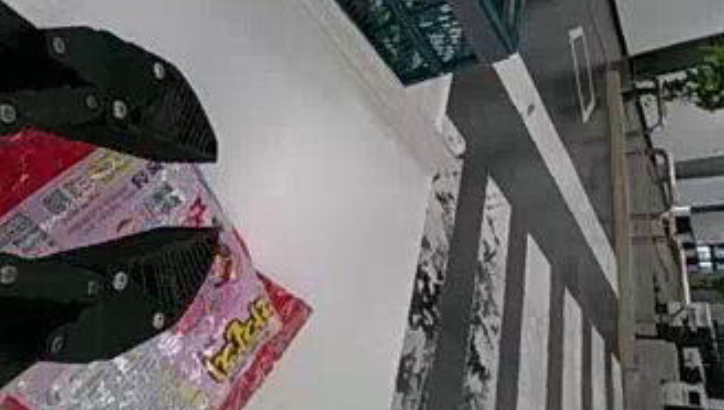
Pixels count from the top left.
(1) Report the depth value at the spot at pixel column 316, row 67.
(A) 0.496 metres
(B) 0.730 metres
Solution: A
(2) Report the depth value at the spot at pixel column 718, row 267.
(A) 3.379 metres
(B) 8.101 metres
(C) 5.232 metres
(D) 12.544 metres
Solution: D
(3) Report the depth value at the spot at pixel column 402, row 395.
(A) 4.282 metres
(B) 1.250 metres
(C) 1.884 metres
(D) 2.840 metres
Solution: C
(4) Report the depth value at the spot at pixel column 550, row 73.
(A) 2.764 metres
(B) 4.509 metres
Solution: B
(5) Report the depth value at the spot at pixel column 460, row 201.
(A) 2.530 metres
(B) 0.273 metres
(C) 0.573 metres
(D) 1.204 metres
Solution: A
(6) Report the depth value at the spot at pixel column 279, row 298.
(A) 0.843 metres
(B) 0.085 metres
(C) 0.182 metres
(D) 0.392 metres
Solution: D
